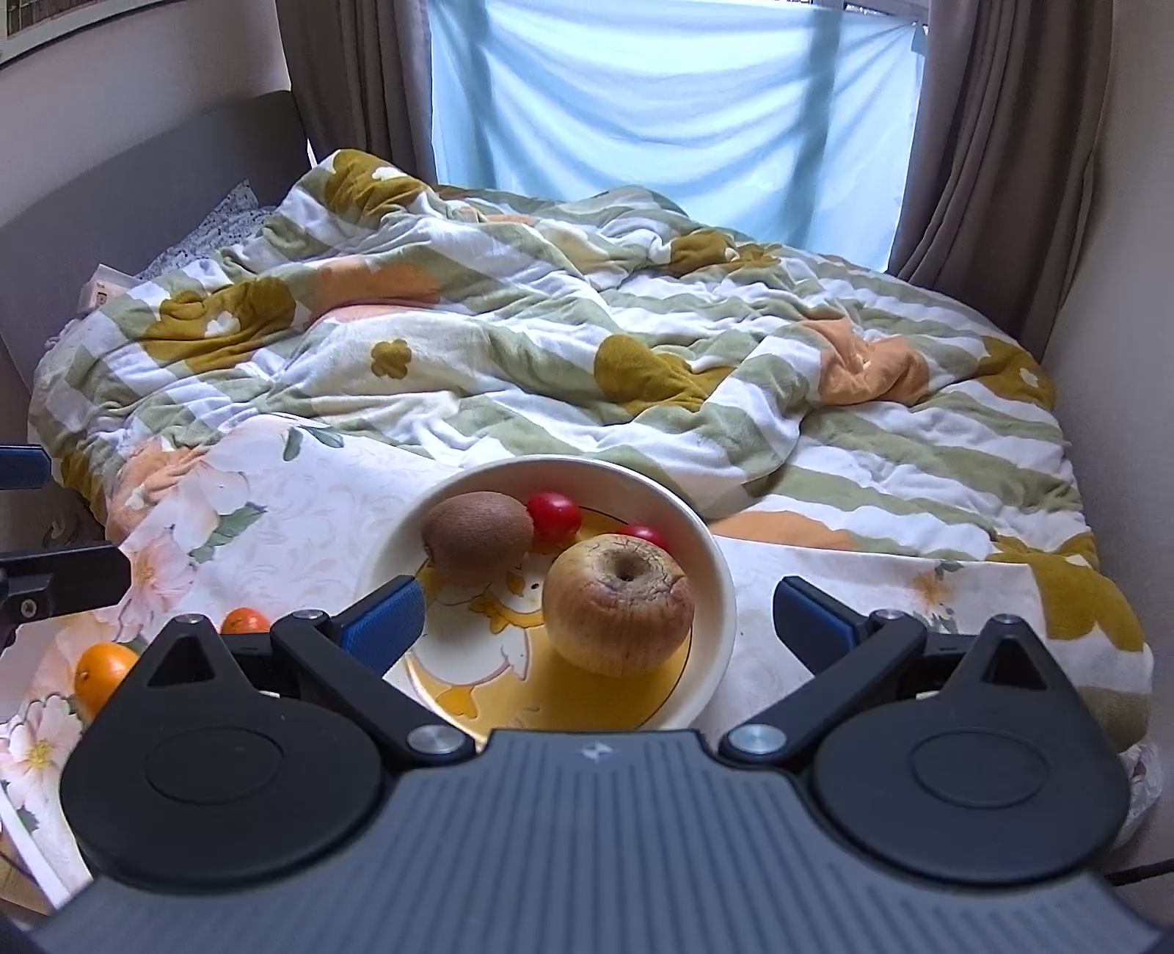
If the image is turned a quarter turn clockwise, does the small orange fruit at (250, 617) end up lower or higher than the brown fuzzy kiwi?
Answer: higher
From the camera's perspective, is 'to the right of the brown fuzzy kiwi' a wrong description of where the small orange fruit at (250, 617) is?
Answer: yes
